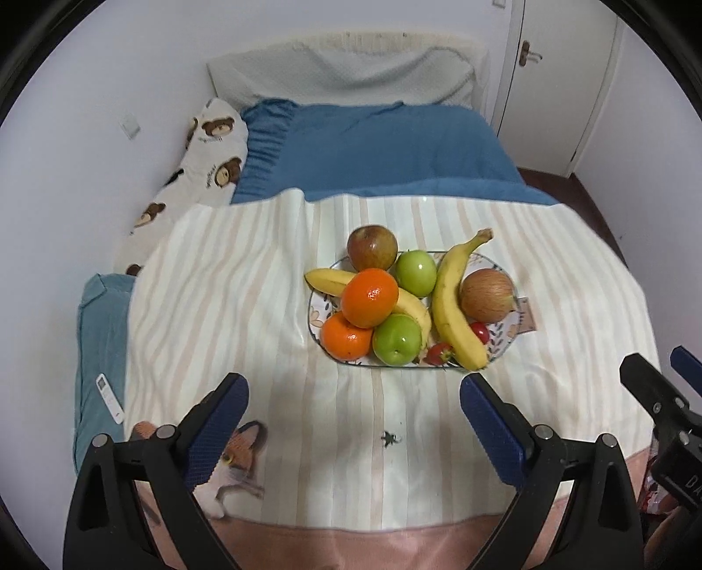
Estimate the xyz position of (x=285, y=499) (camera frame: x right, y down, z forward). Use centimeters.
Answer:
(-7.1, 21.8, 22.1)

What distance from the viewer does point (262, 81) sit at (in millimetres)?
1046

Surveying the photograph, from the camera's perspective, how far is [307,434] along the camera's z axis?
0.263 m

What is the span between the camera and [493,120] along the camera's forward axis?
127.0 centimetres

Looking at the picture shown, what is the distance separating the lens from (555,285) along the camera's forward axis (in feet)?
0.961

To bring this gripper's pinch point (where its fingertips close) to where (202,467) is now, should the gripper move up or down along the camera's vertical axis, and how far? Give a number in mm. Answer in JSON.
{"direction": "down", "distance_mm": 21}

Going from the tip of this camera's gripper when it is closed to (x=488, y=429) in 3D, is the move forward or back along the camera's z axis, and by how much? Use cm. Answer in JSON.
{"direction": "back", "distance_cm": 4.8}

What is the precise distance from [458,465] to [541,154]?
2.115 meters

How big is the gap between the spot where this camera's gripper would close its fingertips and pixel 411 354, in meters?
0.155

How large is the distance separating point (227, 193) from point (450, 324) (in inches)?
37.05

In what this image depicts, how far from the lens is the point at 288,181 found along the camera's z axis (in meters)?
0.911

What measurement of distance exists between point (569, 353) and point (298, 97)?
1.573 m

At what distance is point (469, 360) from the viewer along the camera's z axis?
0.261 m

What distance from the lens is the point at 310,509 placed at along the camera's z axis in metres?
0.218

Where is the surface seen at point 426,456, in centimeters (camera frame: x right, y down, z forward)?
(8.0, 17.3, 24.5)

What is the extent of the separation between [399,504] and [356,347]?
0.608 feet

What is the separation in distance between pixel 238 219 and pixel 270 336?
0.739ft

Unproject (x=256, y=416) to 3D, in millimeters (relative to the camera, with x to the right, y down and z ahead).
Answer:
(-106, 134, 265)

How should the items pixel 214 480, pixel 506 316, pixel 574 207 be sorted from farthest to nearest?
pixel 574 207 → pixel 506 316 → pixel 214 480

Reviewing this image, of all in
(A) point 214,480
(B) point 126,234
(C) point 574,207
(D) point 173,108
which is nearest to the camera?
(A) point 214,480

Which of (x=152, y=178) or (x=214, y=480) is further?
(x=152, y=178)

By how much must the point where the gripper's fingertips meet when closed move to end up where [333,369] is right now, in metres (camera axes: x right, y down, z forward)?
(-0.022, 0.051, 0.177)

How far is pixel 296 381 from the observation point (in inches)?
11.41

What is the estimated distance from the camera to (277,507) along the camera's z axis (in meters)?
0.215

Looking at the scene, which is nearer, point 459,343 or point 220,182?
point 459,343

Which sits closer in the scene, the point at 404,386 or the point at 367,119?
the point at 404,386

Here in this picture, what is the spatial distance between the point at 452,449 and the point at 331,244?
308 millimetres
